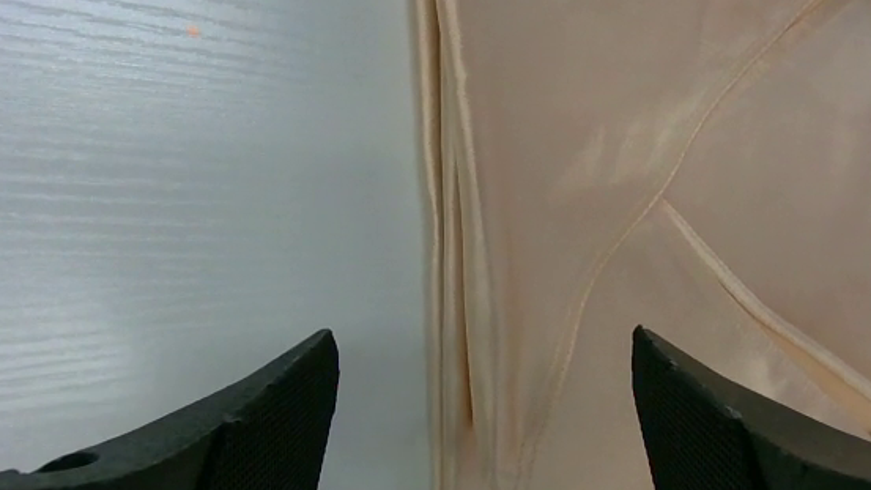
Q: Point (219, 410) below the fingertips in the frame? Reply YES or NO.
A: YES.
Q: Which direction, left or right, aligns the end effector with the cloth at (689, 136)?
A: right
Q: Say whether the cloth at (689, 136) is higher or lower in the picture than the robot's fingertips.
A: Higher.
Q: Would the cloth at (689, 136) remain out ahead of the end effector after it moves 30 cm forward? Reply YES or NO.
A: NO.
